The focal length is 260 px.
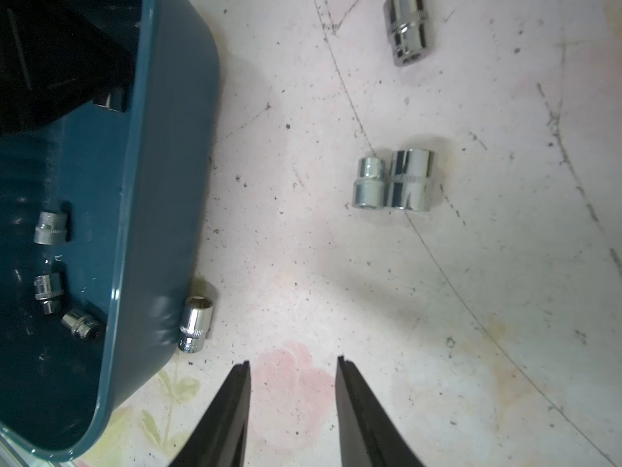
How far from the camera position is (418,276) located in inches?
5.52

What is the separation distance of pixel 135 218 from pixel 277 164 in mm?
80

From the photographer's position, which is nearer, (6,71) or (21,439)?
(6,71)

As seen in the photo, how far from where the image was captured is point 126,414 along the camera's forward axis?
0.195 metres

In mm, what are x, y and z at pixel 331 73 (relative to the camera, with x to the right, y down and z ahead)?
(11, -81, 142)

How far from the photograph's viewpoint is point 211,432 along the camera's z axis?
0.063 meters

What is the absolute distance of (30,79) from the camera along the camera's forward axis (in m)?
0.103

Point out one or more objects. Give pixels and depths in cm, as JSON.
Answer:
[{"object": "lone socket", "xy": [197, 323], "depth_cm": 15.7}]

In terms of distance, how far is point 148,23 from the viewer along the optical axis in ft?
0.295

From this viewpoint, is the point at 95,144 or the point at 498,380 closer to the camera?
the point at 498,380

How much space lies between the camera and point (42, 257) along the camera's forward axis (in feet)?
0.637

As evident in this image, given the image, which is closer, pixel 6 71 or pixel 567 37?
pixel 6 71

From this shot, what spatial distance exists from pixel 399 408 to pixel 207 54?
0.204 meters

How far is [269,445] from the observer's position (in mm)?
167

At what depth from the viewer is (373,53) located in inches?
5.39

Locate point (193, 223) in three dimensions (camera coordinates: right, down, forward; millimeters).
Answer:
(-72, -6, 153)

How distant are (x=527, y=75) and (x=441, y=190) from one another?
0.057 meters

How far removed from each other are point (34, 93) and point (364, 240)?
0.168m
